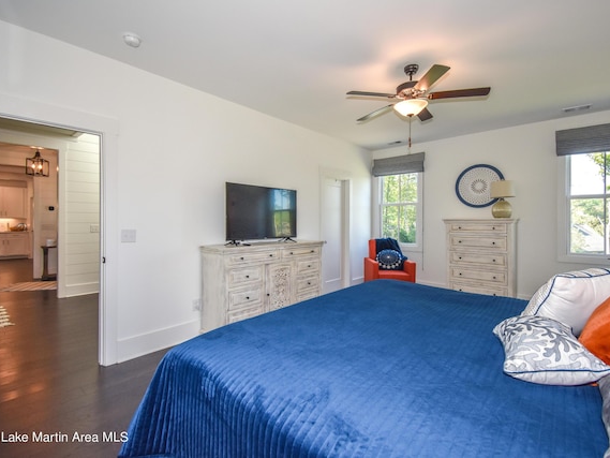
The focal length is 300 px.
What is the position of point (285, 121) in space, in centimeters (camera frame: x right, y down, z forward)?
(-28, -151, 416)

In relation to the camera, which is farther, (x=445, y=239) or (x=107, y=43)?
(x=445, y=239)

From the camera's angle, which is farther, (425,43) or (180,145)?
(180,145)

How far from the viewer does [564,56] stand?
2536 millimetres

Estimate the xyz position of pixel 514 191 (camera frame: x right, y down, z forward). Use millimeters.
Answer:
(3008, -541, 4308)

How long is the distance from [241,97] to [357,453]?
3.42m

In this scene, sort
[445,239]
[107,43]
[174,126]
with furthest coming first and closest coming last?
[445,239] > [174,126] > [107,43]

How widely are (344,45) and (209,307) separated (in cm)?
271

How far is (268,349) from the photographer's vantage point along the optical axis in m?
1.27

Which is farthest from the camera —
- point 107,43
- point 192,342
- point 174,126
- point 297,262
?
point 297,262

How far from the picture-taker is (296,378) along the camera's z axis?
1.04 metres

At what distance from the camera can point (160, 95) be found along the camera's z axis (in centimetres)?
286

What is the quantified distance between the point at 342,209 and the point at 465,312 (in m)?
3.69

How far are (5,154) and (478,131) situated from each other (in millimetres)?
9198

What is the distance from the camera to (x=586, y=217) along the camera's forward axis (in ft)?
13.1

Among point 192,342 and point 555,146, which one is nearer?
point 192,342

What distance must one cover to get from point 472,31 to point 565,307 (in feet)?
6.64

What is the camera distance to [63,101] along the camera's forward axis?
232 cm

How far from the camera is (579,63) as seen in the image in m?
2.66

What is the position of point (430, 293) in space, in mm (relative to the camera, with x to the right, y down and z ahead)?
(945, 486, 2250)

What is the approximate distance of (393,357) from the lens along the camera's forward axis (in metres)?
1.21

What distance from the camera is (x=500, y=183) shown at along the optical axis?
13.9 feet

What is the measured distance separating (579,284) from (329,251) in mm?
3926
